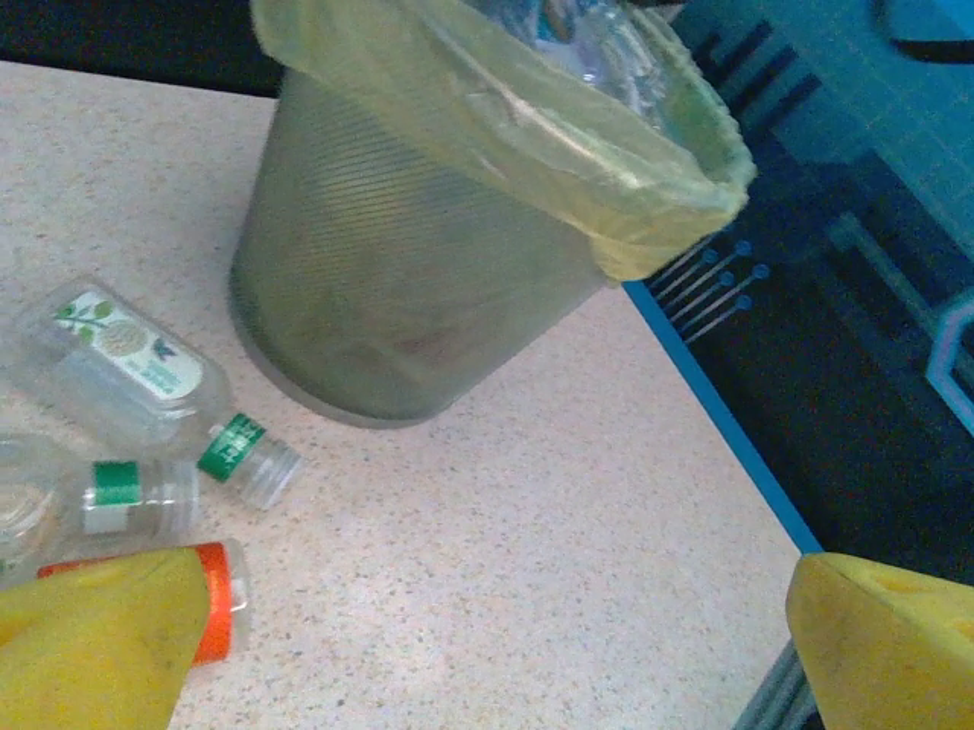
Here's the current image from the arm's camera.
Q1. How should the gripper move sideways to get away from the white leaf-print label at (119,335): to the left or to the right?
A1. Right

Q2. Toward which side edge of the image should the bottle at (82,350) be moved to line up with the gripper?
A2. Right

